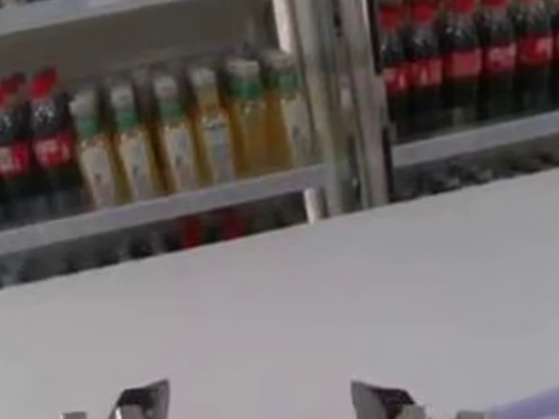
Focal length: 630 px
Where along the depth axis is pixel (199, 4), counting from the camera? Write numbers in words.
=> One hundred thirty-nine centimetres.
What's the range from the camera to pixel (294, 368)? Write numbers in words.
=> Thirty-seven centimetres.
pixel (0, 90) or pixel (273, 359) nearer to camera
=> Pixel (273, 359).
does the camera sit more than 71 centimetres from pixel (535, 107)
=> Yes.
